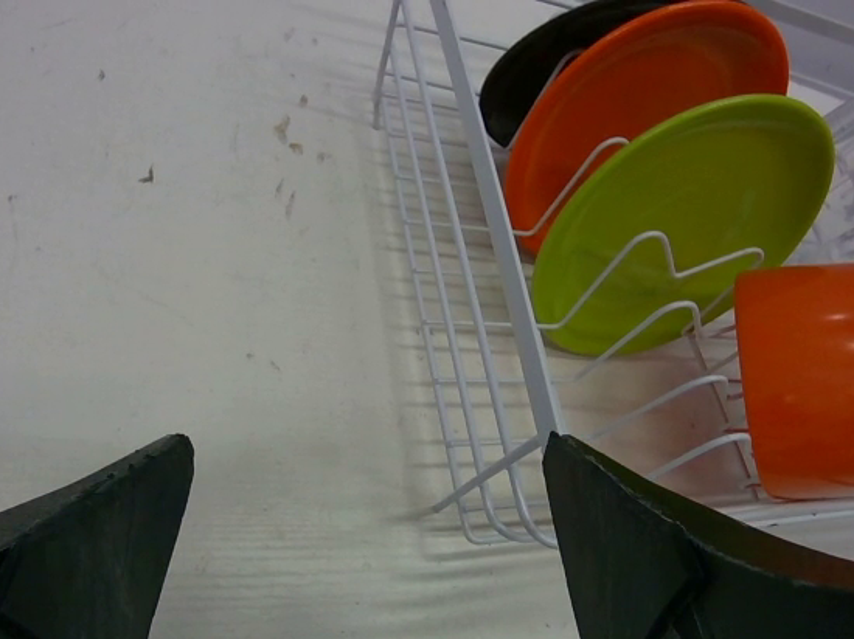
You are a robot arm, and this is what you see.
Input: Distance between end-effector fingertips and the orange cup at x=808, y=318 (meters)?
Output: approximately 0.213 meters
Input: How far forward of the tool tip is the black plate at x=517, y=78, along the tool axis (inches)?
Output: approximately 9.8 inches
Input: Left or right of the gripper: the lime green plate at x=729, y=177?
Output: right
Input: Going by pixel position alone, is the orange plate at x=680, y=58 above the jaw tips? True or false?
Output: true
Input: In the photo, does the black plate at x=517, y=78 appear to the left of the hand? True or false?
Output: false
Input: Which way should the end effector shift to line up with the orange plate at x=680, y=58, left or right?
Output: right
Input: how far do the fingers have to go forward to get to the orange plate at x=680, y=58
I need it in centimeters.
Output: approximately 21.4 centimeters
